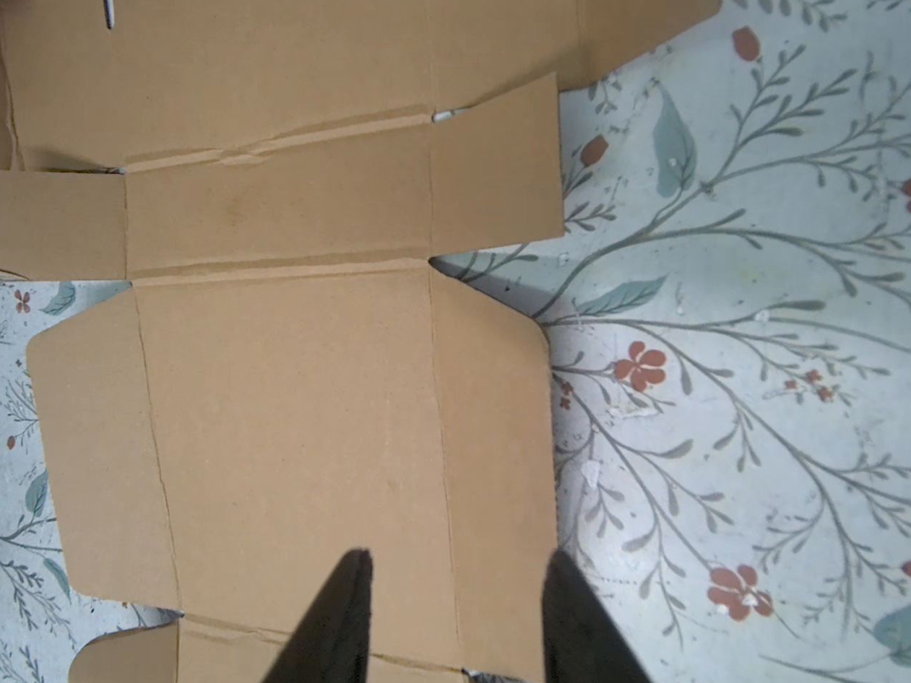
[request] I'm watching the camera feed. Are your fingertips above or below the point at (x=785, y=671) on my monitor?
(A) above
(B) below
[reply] A
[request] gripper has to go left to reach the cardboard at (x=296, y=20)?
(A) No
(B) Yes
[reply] B
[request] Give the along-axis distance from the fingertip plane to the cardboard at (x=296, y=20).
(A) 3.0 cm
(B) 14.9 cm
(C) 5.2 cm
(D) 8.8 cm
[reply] B
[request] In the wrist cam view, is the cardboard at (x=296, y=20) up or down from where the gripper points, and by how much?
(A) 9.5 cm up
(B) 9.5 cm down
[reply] A
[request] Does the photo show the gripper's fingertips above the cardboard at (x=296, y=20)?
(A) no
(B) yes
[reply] A
